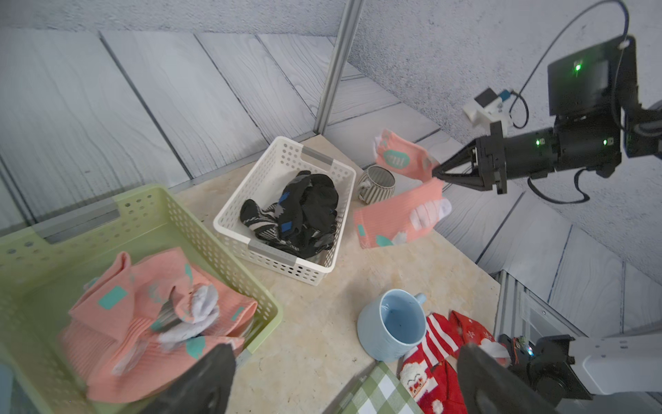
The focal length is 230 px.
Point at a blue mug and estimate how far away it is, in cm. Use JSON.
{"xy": [391, 319], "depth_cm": 44.4}
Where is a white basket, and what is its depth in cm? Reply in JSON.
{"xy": [288, 157], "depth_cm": 58.2}
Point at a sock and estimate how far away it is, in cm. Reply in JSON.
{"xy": [403, 157], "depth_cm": 39.9}
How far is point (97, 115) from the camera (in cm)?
33.0
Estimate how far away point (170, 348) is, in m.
0.287
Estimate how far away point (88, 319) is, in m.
0.234
